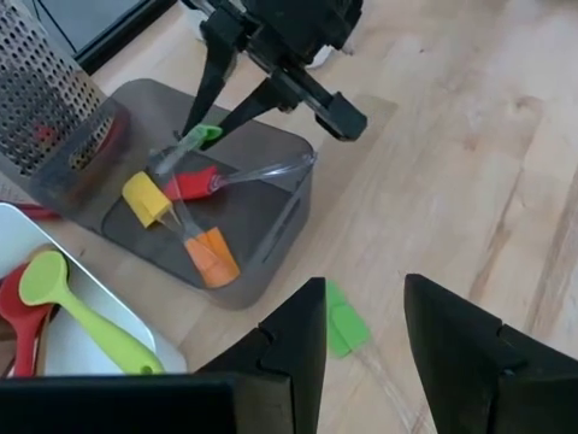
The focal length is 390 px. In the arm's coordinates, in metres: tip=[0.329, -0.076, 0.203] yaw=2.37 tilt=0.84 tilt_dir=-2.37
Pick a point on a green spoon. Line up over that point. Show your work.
Green spoon: pixel (42, 282)
Spot straight below the gripper: (333, 378)
Offset right in the image ≈ -0.223 m
Offset up in the image ≈ 0.065 m
Image right, in the arm's axes = (cos(yaw), sin(yaw)) = (cos(2.37), sin(2.37)) = (-0.717, 0.697)
Image up, in the arm's axes = (-sin(yaw), cos(yaw)) = (-0.697, -0.717)
Move = offset right × image right + offset up × image up = -0.223 × (-0.717, 0.697) + 0.065 × (-0.697, -0.717) = (0.115, -0.202) m
New position = tip + move = (0.329, -0.076) + (0.115, -0.202) = (0.444, -0.278) m
Length of the move = √(0.115² + (-0.202)²) = 0.232 m
Lined up already (within 0.02 m)? 0.232 ≥ 0.02, so no
